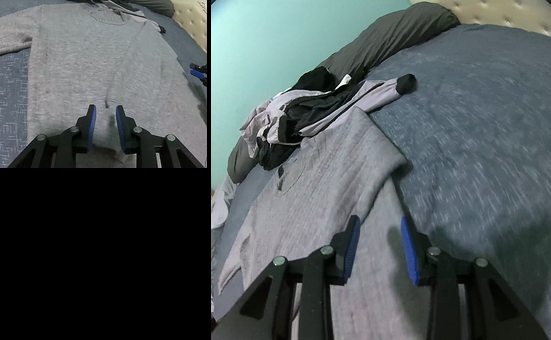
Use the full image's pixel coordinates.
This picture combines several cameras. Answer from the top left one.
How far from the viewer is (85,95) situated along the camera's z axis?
0.491 feet

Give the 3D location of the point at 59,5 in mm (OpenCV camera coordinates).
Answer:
(-144, -249, 275)

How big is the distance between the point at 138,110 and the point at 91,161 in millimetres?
108

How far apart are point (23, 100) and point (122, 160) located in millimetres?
151

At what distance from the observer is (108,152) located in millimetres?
120

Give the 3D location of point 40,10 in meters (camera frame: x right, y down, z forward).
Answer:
(-0.176, -0.199, 0.225)

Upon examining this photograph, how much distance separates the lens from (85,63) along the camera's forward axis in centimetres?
18.0

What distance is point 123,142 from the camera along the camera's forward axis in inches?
2.99

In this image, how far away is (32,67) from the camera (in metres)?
0.138

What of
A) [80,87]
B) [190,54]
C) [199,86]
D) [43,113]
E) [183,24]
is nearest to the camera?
[43,113]

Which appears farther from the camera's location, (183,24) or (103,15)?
(183,24)

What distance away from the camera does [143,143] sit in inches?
2.51

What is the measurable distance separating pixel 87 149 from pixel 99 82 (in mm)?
116

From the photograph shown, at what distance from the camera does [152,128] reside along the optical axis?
162mm

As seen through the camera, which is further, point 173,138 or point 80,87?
point 80,87

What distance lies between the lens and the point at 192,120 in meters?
0.199

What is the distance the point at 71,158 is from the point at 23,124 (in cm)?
9.8
